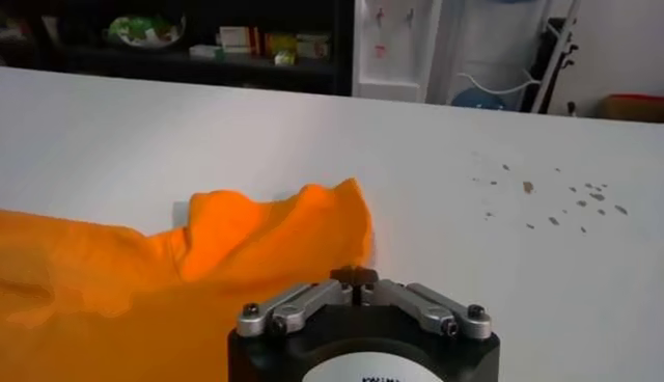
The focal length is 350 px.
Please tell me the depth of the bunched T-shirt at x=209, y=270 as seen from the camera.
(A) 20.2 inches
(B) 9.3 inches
B

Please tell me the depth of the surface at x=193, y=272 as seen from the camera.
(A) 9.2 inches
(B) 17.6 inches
A

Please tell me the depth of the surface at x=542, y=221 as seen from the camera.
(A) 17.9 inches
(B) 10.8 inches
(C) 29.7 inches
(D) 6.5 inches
B

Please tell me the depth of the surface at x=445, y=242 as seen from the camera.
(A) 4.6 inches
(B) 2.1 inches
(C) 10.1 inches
C

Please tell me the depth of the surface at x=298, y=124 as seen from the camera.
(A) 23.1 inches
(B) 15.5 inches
B

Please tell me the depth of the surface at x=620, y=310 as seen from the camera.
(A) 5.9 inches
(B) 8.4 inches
B

